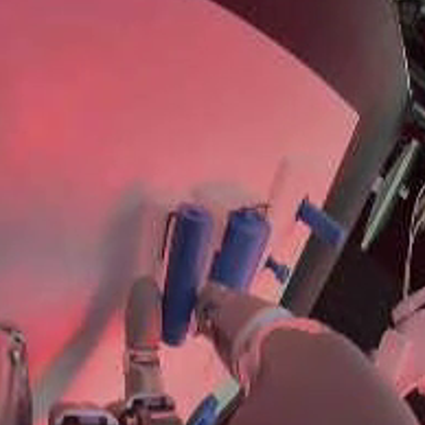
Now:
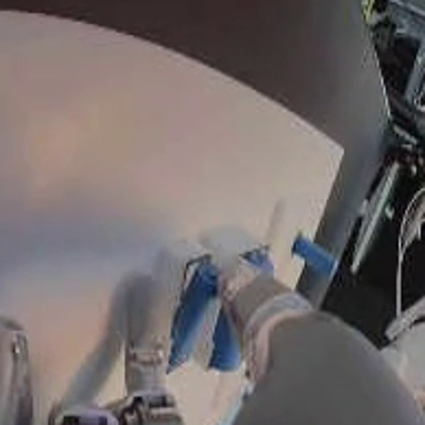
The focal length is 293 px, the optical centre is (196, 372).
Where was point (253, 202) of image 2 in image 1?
[257, 159]
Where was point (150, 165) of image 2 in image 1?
[137, 105]
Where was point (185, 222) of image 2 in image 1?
[178, 172]
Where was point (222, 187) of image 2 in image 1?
[223, 138]
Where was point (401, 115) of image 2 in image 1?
[423, 91]
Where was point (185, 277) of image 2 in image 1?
[175, 232]
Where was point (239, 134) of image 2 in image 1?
[244, 82]
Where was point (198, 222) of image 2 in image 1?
[194, 174]
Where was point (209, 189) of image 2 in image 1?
[207, 138]
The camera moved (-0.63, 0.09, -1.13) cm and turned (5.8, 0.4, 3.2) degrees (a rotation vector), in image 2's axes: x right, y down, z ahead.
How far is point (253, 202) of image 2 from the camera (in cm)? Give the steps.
In image 1: (257, 159)
Lens distortion: too large to triangulate
Estimated depth ≈ 17.3 cm
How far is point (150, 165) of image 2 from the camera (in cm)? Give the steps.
In image 1: (137, 105)
Lens distortion: too large to triangulate
Estimated depth ≈ 10.0 cm
